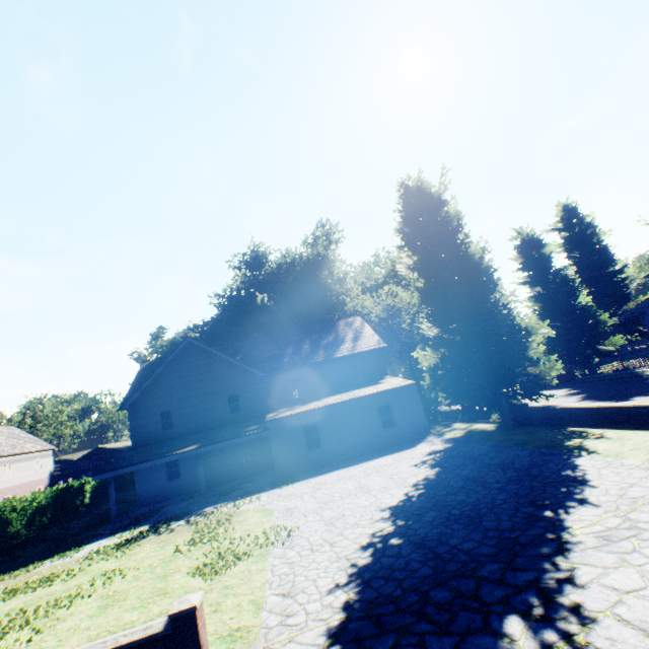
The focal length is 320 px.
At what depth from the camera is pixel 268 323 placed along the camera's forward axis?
3594cm

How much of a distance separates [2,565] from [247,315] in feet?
98.3

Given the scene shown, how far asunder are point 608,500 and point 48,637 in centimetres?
1304

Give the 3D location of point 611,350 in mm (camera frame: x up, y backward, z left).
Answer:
(-2359, -29609, -26232)

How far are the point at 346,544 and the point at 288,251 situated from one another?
4120 centimetres

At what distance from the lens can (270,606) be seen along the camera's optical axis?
639cm

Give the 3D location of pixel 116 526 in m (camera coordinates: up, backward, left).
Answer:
(-11.04, -17.70, 11.37)

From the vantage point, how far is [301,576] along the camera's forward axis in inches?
286

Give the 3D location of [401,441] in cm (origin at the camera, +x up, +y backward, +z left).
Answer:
(-756, -2095, -494)

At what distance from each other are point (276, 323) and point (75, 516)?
23.2 metres

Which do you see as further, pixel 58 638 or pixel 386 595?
pixel 58 638

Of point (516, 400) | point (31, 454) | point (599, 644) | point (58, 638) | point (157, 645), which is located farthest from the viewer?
point (31, 454)

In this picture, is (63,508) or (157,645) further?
(63,508)

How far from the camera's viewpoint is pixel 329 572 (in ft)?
23.4

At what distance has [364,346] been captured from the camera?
27.8 m

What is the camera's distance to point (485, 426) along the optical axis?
750 inches

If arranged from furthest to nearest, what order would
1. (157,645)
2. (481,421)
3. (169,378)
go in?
(169,378) → (481,421) → (157,645)

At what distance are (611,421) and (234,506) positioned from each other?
1637 cm

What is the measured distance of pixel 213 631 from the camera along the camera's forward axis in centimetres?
609

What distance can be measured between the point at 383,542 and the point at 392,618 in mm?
2804

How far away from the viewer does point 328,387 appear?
86.3 feet

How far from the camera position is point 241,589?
290 inches
